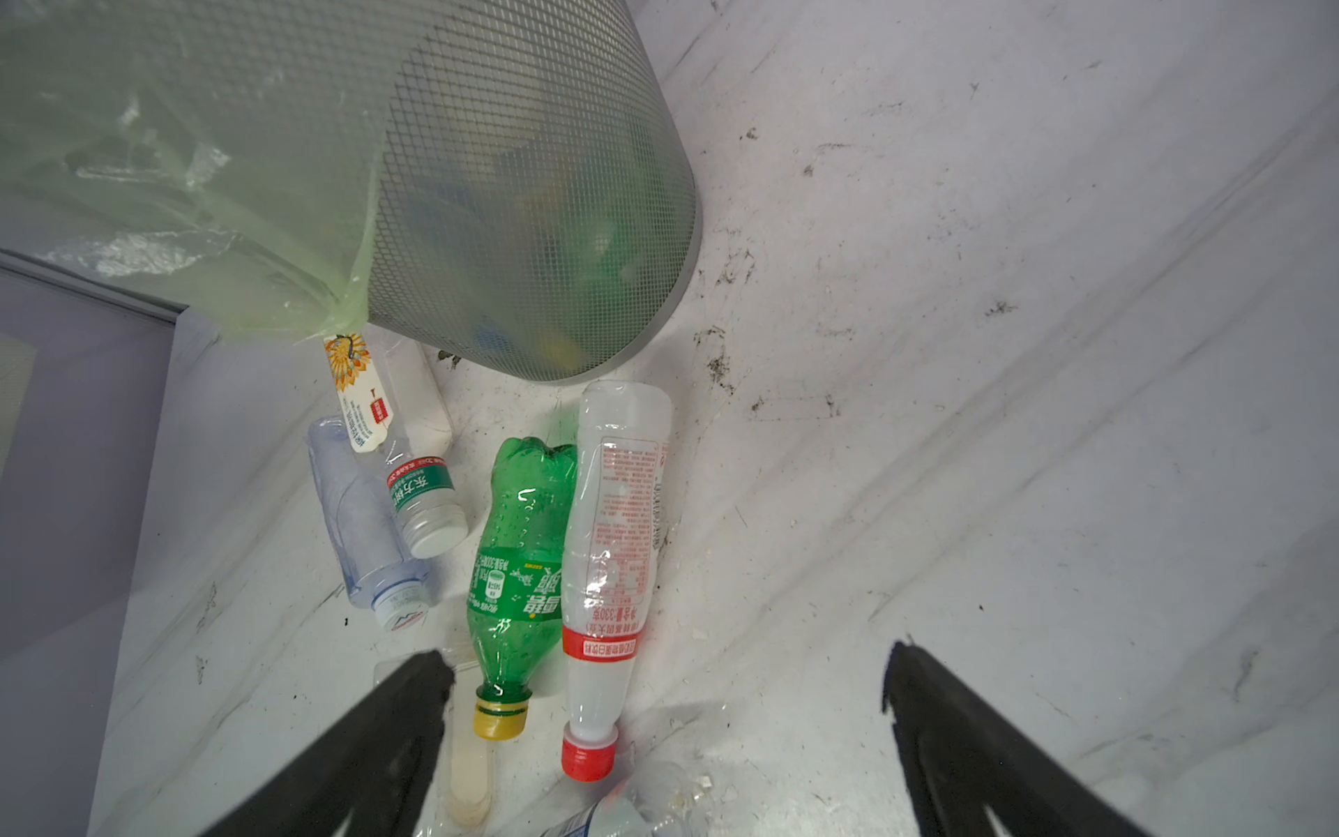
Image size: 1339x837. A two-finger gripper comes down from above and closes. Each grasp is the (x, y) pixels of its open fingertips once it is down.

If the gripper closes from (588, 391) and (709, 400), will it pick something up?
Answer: No

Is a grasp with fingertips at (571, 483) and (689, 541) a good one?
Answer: Yes

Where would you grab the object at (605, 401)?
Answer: [[563, 526], [686, 564]]

